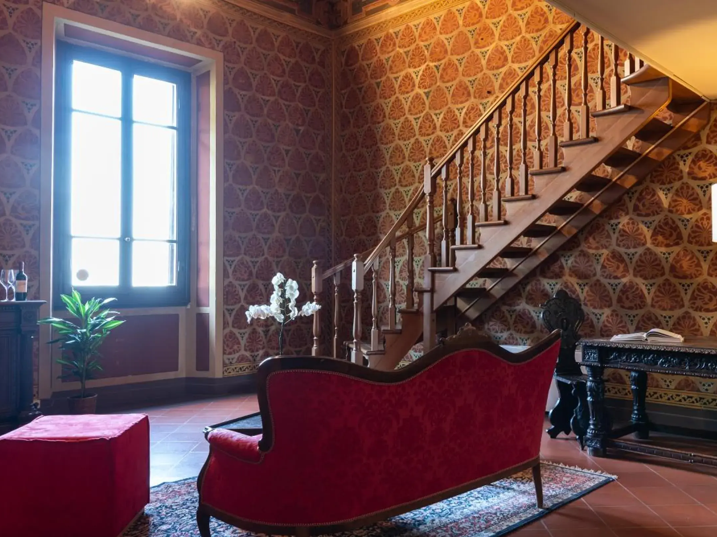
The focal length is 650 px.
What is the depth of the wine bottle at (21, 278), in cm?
523.4
